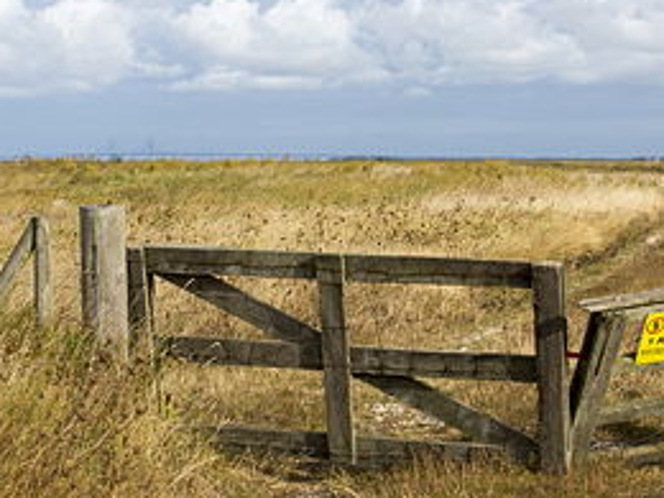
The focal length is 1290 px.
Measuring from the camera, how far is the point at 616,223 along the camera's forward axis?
34.4 metres

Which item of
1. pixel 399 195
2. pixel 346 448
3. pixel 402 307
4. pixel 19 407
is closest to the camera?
pixel 19 407

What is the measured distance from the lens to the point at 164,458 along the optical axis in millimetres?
7748

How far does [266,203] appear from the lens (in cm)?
3664

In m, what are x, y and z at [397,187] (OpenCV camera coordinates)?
(2.40, -2.22, 46.94)

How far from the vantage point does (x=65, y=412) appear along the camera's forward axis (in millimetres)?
7500

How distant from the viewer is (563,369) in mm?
7964

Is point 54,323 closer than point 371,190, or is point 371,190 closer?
point 54,323

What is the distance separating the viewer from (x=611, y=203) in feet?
135

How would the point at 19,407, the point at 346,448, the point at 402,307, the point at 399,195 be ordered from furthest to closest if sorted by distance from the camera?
1. the point at 399,195
2. the point at 402,307
3. the point at 346,448
4. the point at 19,407

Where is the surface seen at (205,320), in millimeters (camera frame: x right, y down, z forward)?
(-1400, 814, 14988)

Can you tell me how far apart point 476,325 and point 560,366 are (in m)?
7.17

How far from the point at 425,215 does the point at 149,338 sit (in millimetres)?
22346

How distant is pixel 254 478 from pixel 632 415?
2.54 meters

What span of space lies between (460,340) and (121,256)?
17.8 feet

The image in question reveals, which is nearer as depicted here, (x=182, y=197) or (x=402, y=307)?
(x=402, y=307)

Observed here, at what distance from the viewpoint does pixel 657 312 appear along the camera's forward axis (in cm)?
803

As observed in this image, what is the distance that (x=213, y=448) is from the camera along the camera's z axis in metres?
8.83

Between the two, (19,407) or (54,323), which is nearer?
(19,407)

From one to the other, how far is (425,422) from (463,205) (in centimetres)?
2645

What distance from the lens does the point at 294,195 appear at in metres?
42.1

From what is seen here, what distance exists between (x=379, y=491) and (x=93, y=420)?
1.73 metres

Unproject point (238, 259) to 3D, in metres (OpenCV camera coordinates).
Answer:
(-0.61, 0.07, 8.94)
